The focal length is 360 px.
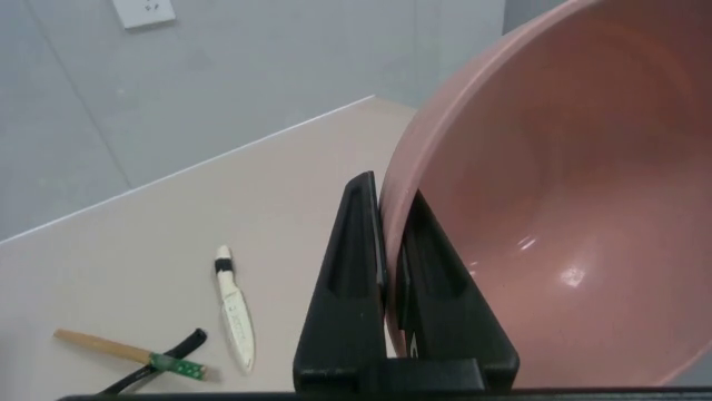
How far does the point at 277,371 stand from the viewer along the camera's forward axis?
1.200 feet

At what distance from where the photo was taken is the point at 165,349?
39.8 cm

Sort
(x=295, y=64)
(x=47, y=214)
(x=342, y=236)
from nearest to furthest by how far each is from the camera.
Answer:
(x=342, y=236), (x=47, y=214), (x=295, y=64)

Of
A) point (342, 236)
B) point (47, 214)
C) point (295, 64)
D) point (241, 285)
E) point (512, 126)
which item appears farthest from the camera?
point (295, 64)

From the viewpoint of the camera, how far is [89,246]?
58.1 centimetres

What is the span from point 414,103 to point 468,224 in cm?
105.0

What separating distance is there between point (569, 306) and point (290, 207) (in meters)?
0.524

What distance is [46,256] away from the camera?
1.862 ft

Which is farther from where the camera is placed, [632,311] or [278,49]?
[278,49]

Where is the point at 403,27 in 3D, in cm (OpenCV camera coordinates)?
(14.0, -48.6, 98.2)

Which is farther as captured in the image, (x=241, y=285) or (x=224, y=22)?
(x=224, y=22)

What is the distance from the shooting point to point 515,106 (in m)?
0.129

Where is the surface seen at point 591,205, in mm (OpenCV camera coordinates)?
(101, -1, 152)

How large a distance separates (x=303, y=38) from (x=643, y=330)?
2.696 ft

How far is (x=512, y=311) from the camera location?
150 mm

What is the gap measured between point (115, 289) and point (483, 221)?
0.515m

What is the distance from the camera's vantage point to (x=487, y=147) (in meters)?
0.135

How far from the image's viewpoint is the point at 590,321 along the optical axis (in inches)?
5.75

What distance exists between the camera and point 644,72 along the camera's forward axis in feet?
0.398

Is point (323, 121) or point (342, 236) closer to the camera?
point (342, 236)

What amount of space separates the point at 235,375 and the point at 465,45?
3.870 feet

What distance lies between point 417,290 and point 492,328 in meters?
0.016

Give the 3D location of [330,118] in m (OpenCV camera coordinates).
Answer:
(-0.052, -0.222, 0.921)
